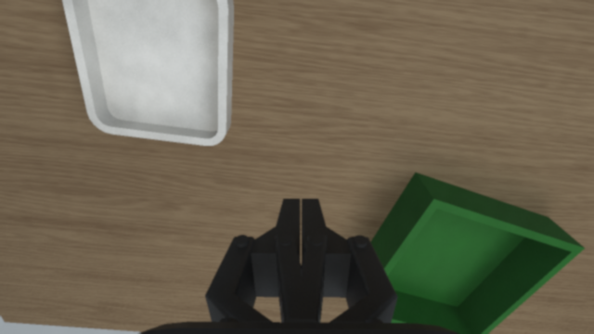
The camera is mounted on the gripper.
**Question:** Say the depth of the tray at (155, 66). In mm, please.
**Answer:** 204

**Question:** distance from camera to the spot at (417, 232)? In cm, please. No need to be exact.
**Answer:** 23

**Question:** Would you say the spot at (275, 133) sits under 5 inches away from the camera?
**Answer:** no

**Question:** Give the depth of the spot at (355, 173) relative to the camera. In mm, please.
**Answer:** 248

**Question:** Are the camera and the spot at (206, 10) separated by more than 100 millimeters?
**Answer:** yes

